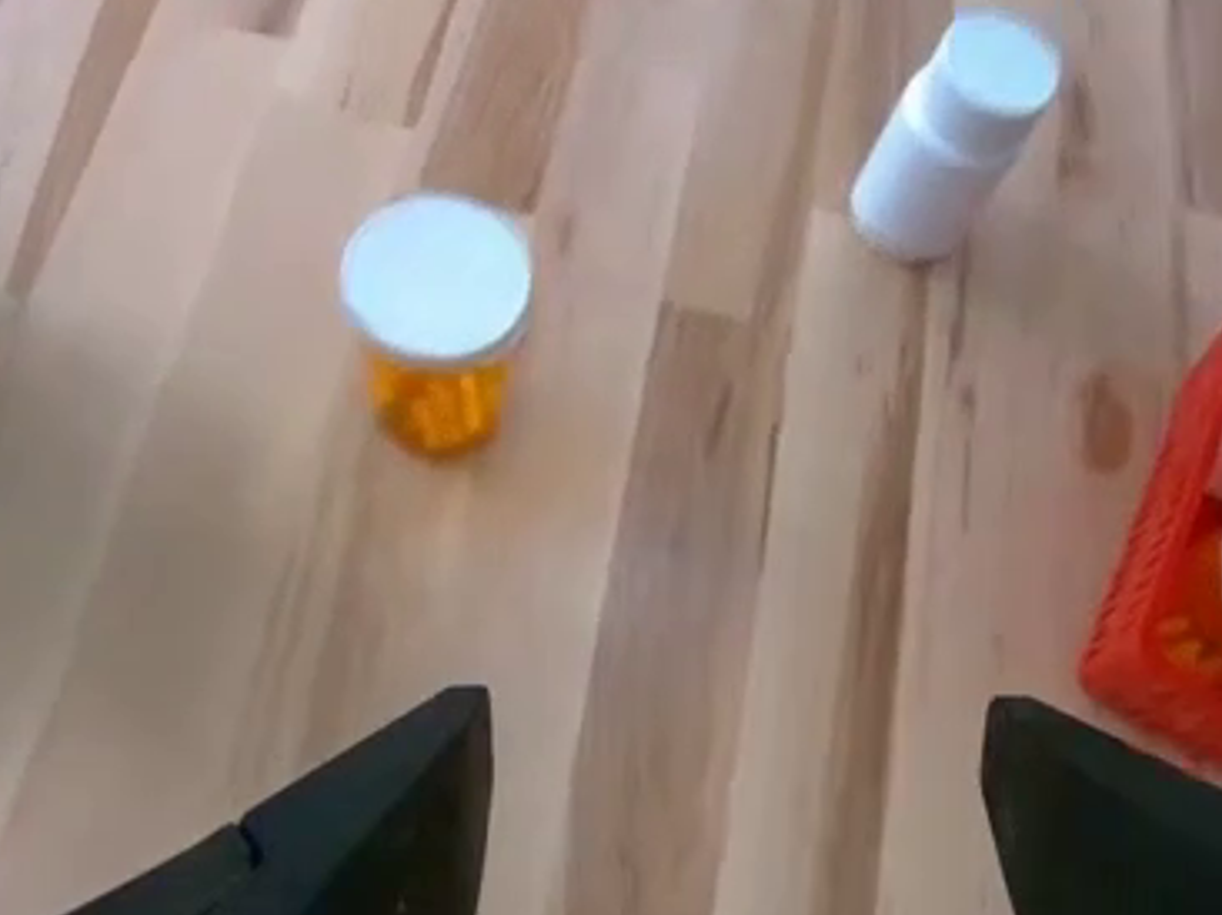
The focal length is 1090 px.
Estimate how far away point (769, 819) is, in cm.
29.4
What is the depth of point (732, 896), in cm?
28.6
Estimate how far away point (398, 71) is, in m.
0.352
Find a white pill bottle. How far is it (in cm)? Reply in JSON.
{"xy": [976, 98], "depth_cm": 29.8}
